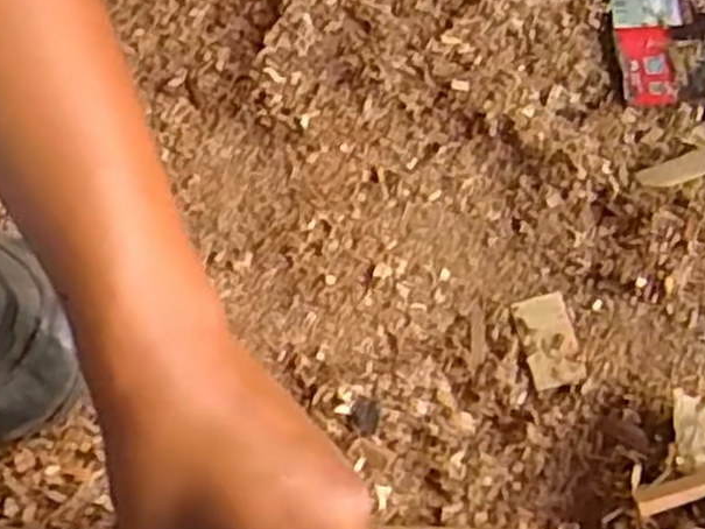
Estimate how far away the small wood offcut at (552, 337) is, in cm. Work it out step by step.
Edge pixels: (536, 296), (563, 387)
Real size ~ 5.0 cm
Apparent size = sqrt((563 - 536)**2 + (387 - 296)**2) = 95 px
Focal length ~ 910 px
Distance from the camera = focal length * real size / apparent size = 910 * 5.0 / 95 = 47.9 cm
